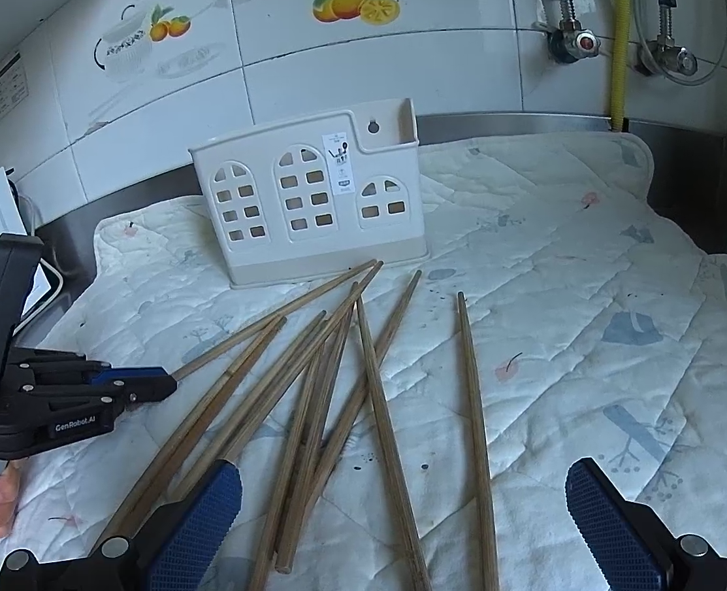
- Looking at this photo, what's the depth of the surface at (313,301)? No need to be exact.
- 0.33 meters
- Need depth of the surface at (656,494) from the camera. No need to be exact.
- 0.13 meters
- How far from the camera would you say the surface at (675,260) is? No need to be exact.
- 0.29 meters
